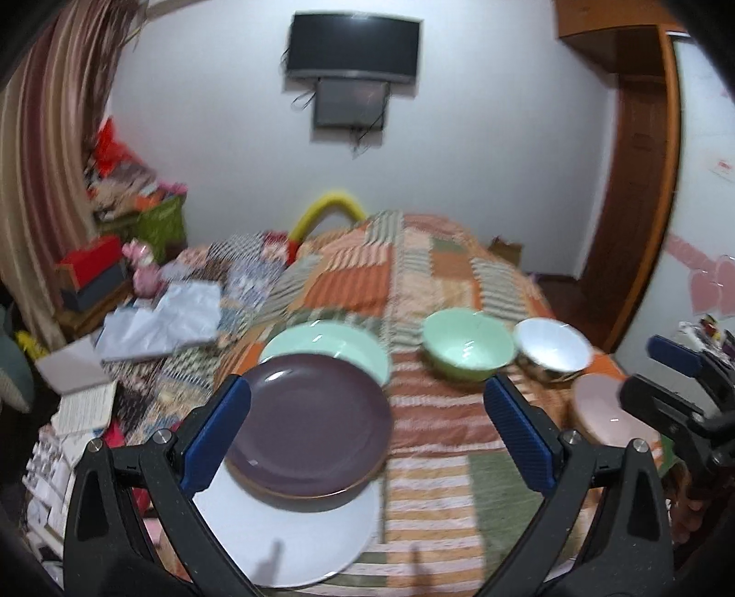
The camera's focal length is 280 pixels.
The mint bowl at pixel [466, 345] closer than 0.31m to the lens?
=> No
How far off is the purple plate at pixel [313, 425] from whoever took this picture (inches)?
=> 11.1in
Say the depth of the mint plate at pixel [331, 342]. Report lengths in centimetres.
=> 44.1cm
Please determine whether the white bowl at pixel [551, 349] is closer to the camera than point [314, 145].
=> Yes
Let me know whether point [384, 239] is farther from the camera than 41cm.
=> Yes
